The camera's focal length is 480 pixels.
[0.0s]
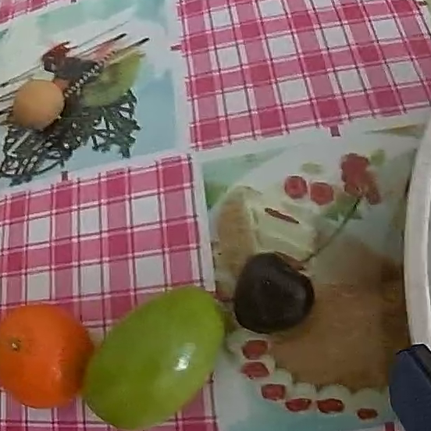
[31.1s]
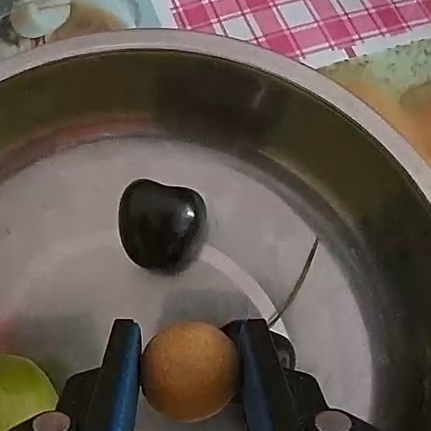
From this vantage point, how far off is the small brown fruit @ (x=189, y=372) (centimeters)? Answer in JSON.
{"result_cm": 10.8}
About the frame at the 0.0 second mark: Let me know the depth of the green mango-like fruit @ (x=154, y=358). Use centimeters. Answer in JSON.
{"result_cm": 14.8}
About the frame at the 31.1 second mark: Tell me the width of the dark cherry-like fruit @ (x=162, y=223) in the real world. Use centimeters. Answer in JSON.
{"result_cm": 2.9}
